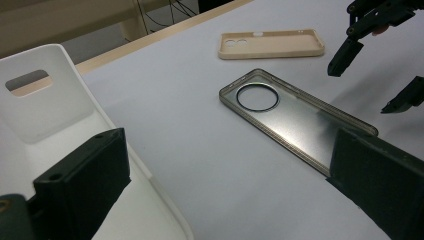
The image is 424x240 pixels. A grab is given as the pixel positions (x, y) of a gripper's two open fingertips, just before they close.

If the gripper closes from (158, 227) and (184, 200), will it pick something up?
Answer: Yes

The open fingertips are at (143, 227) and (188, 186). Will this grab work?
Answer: Yes

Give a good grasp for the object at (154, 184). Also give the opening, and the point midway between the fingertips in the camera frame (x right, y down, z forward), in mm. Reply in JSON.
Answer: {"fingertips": [[152, 228], [190, 198]], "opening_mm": 27, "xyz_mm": [-23, 54, 126]}

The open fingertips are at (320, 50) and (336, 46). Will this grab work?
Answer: No

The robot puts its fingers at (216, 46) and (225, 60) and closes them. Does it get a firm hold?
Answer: No

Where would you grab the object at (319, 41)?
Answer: [[305, 42], [325, 37]]

